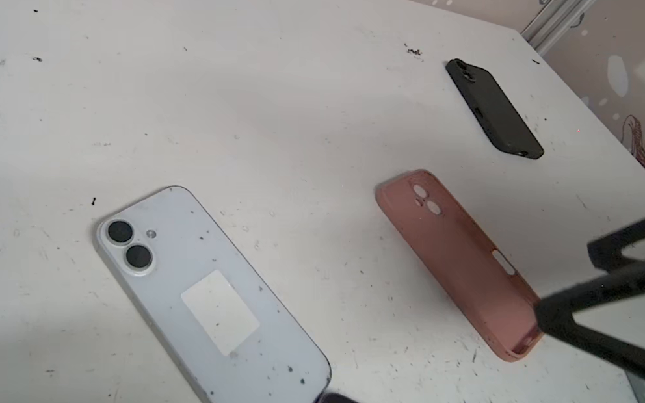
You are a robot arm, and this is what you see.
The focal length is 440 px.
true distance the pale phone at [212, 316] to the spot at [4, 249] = 0.115 meters.
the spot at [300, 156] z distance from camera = 0.366 meters.
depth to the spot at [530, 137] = 0.580 meters.
